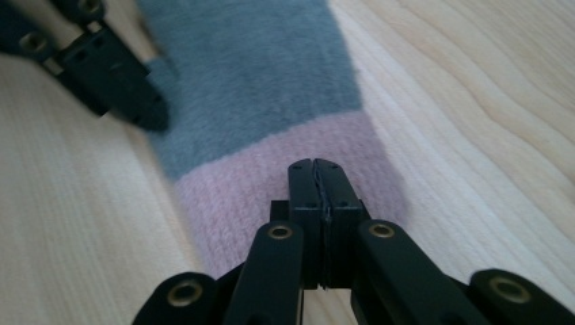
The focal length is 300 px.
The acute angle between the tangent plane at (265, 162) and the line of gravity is 88°.
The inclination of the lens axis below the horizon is 74°.
